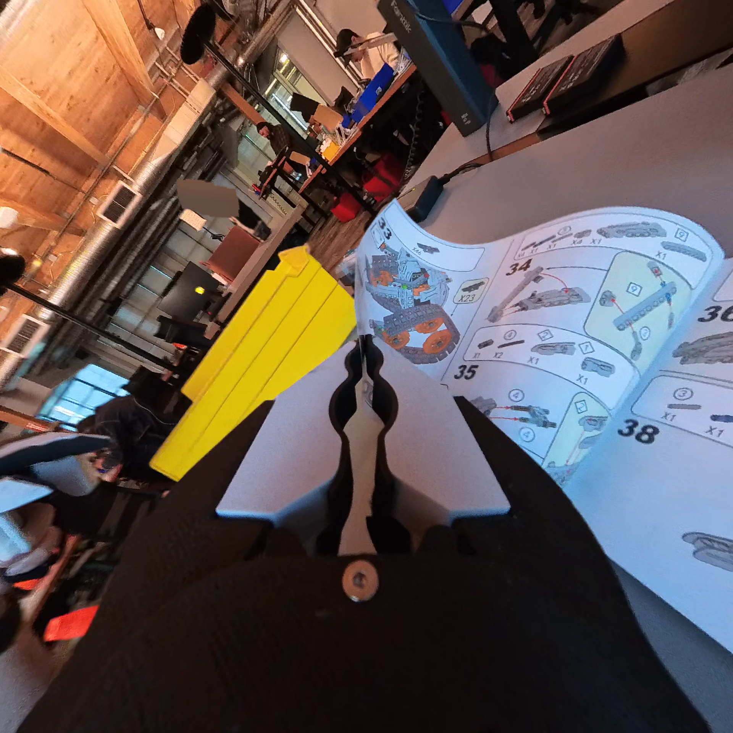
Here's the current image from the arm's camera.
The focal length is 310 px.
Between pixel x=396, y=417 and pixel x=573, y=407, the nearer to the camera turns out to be pixel x=396, y=417.
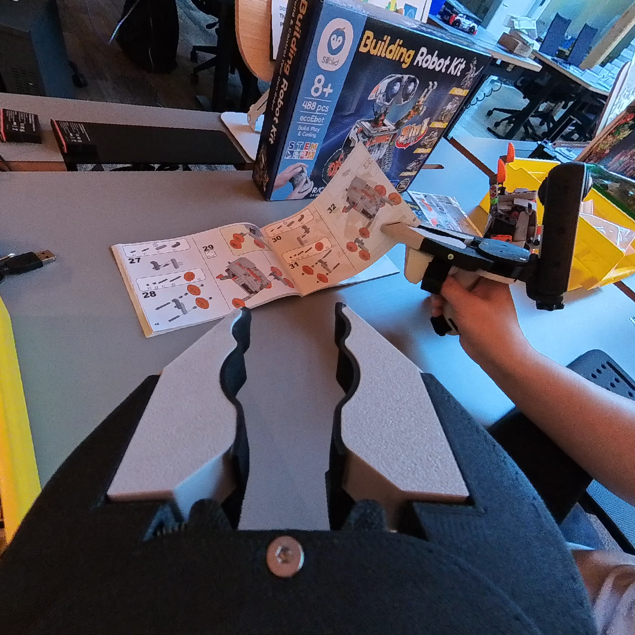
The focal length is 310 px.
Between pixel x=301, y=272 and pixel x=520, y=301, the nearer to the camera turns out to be pixel x=301, y=272.
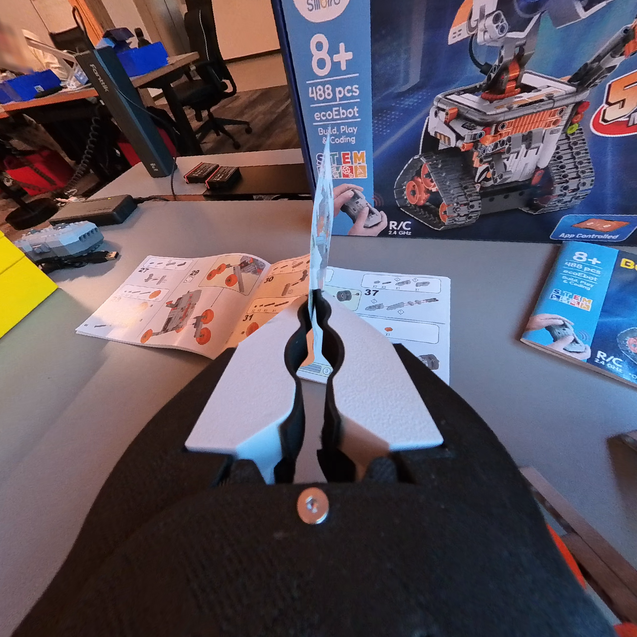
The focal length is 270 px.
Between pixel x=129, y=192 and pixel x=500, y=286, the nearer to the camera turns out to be pixel x=500, y=286.
